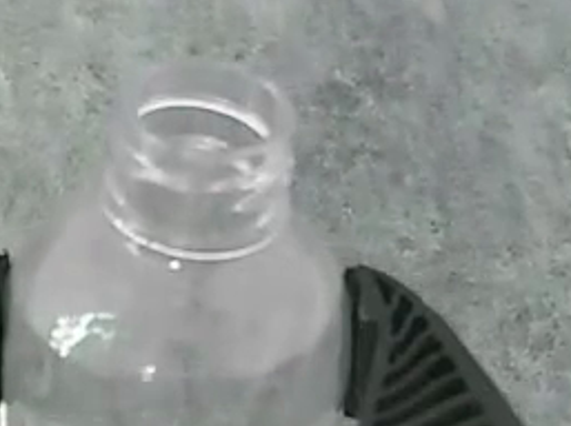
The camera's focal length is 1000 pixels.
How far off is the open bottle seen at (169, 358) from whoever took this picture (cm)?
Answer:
11.4 centimetres
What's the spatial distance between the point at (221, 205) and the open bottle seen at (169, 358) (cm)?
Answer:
1.8 centimetres
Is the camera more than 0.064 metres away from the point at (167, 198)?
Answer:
yes
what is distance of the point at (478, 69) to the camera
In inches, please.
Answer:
9.9 inches
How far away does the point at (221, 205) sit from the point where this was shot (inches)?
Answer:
4.5 inches
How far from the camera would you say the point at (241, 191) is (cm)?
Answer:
11.5 centimetres
